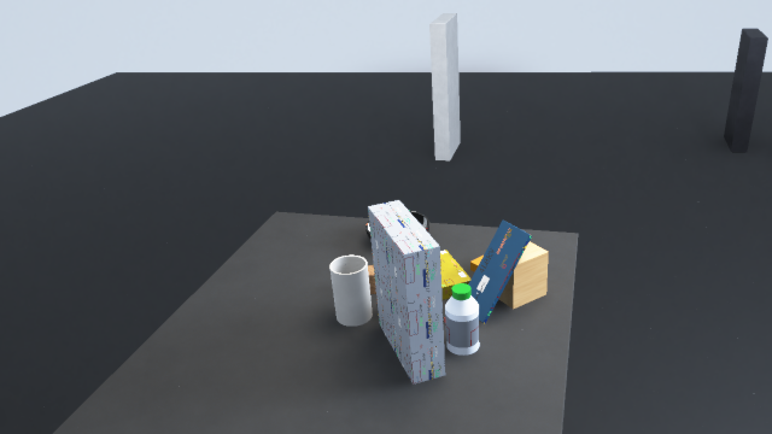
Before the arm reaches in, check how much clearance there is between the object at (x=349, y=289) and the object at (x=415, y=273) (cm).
2.2 cm
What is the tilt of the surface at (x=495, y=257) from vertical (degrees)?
36 deg
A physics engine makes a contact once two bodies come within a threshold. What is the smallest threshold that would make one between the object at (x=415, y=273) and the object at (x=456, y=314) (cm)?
2.9 cm
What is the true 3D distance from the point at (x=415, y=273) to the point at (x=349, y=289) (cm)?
22.8 cm
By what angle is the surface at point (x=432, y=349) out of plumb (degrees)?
0 deg
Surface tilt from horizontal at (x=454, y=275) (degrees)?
0 deg
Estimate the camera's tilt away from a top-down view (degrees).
64 deg
